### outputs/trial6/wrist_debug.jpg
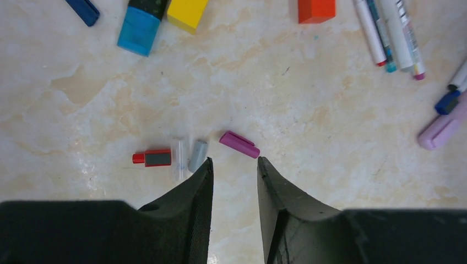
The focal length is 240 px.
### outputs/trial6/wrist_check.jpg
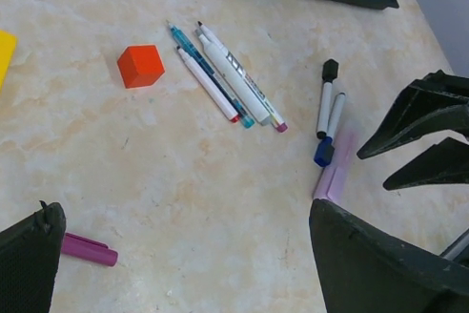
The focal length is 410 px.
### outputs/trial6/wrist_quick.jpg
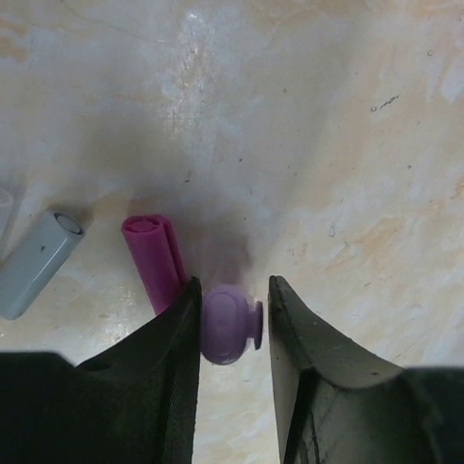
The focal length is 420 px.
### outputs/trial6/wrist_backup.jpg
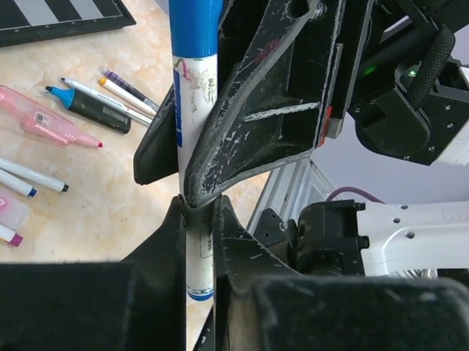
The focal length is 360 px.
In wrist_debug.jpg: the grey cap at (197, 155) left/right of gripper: Left.
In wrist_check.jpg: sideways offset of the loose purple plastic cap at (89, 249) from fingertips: Left 7 centimeters.
